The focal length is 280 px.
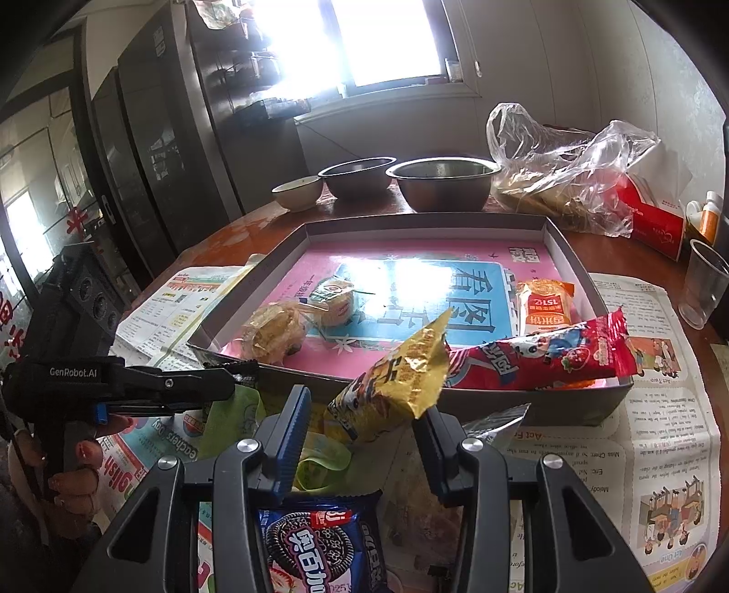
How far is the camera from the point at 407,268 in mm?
265

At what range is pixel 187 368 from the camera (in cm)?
23.0

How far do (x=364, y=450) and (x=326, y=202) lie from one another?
1.750ft

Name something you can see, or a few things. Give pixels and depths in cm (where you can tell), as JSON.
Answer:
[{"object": "box", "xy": [538, 404], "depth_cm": 11.4}, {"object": "orange packet", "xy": [545, 308], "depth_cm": 15.4}, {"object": "red strawberry packet", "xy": [542, 356], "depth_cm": 10.3}, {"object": "clear plastic bag", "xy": [561, 169]}, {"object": "plastic cup", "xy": [702, 288]}, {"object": "red carton", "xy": [656, 219]}]

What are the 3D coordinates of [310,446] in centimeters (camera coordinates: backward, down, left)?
(-13.3, 6.5, 2.6)

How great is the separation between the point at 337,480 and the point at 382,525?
3.6cm

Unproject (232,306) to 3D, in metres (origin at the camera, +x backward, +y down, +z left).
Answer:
(-0.241, -0.012, 0.121)

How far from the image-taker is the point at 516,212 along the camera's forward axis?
32.9 centimetres

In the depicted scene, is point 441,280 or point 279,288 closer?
point 441,280

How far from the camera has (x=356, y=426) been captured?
0.115 metres

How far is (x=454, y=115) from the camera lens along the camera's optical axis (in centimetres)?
96.3

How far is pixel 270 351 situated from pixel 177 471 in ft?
0.419

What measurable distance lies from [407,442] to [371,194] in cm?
48.8

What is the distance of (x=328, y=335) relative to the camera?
8.38 inches

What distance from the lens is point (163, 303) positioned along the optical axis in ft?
1.202

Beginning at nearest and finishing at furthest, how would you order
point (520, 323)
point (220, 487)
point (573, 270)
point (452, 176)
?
point (220, 487)
point (520, 323)
point (573, 270)
point (452, 176)

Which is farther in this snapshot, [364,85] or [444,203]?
[364,85]

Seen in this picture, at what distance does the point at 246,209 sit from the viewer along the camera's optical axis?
95.9 centimetres
